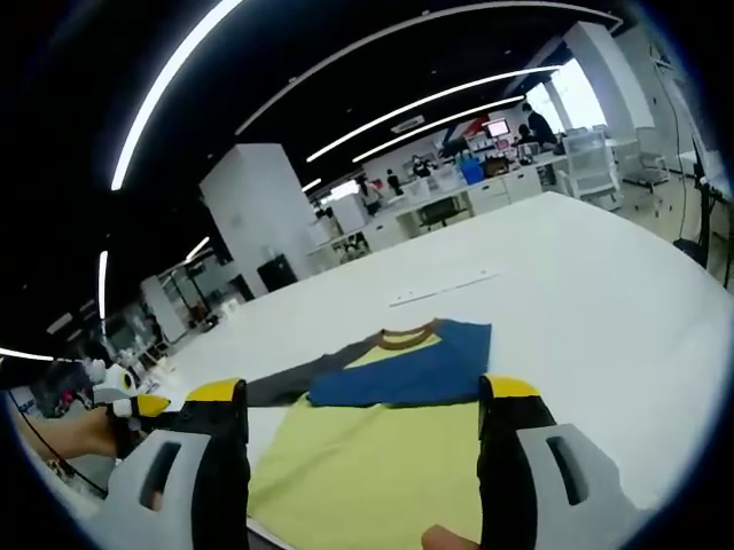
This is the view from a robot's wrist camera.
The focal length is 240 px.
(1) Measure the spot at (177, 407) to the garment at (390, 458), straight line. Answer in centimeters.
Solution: Approximately 76.8 cm.
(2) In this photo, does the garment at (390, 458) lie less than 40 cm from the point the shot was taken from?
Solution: Yes.
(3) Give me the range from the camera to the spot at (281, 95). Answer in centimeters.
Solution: Approximately 220.3 cm.
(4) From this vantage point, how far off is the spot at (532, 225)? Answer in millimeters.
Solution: Approximately 627 mm.
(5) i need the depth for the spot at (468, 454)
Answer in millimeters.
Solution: Approximately 187 mm.
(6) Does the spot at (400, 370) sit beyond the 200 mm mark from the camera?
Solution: Yes.
